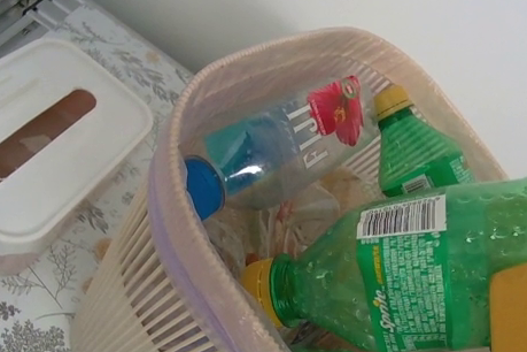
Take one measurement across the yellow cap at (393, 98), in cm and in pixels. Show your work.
Physical span ≈ 2.5 cm
Endpoints: (375, 107), (406, 92)
Span in the image = √((406 − 375)² + (107 − 92)²) = 34 px
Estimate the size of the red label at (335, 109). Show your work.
Physical span ≈ 3.4 cm
Endpoints: (333, 83), (338, 138)
Span in the image = √((338 − 333)² + (138 − 83)²) = 55 px
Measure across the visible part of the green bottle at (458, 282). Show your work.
Physical span ≈ 5.8 cm
Endpoints: (450, 186), (465, 348)
Span in the image = √((465 − 450)² + (348 − 186)²) = 163 px
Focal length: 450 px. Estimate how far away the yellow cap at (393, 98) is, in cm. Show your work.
Distance from the camera = focal length × physical span / span in the image = 450 × 2.5 / 34 = 33.1 cm
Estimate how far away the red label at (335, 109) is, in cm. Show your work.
Distance from the camera = focal length × physical span / span in the image = 450 × 3.4 / 55 = 27.8 cm
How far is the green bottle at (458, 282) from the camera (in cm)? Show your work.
Distance from the camera = focal length × physical span / span in the image = 450 × 5.8 / 163 = 16.0 cm
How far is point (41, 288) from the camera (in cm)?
39.6
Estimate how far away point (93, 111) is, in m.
0.40
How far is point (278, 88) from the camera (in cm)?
26.1
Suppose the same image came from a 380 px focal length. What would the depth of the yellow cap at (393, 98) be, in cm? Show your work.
Distance from the camera = focal length × physical span / span in the image = 380 × 2.5 / 34 = 27.9 cm
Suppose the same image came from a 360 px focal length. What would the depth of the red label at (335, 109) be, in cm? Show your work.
Distance from the camera = focal length × physical span / span in the image = 360 × 3.4 / 55 = 22.3 cm
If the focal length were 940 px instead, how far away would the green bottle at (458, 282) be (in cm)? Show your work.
Distance from the camera = focal length × physical span / span in the image = 940 × 5.8 / 163 = 33.4 cm
